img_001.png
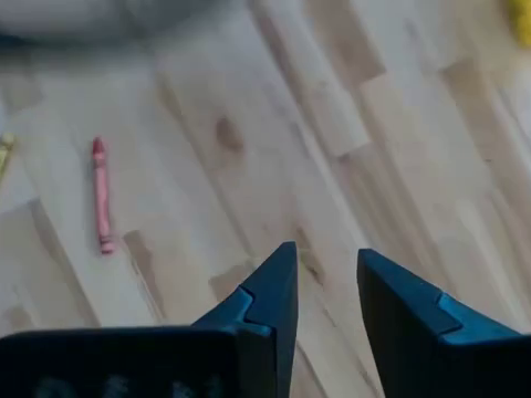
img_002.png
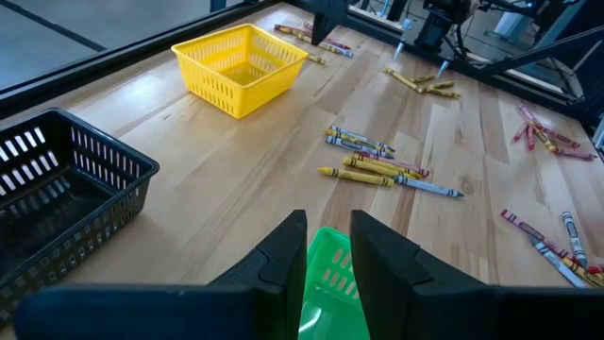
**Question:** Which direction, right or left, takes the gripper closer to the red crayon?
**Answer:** right

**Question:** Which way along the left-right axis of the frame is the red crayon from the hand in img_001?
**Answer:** left

